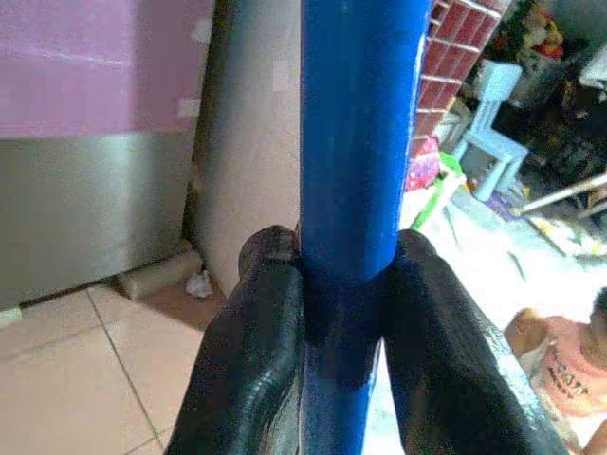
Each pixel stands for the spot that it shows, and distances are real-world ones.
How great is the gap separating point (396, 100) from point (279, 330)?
0.140 ft

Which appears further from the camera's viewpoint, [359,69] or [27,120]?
[27,120]

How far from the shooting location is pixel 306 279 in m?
0.080

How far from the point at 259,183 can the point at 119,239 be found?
0.312 metres

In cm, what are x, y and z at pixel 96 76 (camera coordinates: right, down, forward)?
(-28.7, -20.8, 52.5)

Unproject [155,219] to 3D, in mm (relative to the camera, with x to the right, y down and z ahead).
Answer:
(-312, -13, 803)

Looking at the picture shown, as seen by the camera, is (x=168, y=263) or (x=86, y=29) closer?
(x=86, y=29)

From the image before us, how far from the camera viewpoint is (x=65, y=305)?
836 millimetres

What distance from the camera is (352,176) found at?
0.218 ft

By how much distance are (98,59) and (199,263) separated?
1.839 ft

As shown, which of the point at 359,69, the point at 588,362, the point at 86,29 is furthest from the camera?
the point at 588,362

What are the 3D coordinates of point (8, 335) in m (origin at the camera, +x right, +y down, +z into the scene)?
(-0.597, 0.221, 0.770)

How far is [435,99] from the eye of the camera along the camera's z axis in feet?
1.657

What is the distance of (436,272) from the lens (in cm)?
7.4

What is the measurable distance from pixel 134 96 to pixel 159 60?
2.64 inches

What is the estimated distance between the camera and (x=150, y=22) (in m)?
0.530

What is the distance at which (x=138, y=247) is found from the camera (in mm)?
826

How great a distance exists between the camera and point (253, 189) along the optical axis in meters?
0.777

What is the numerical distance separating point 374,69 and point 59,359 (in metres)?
0.910

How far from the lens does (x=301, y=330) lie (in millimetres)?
69

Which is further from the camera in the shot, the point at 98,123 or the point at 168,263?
the point at 168,263

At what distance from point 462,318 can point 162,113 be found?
0.655m

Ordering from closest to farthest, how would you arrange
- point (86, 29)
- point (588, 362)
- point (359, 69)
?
point (359, 69)
point (86, 29)
point (588, 362)
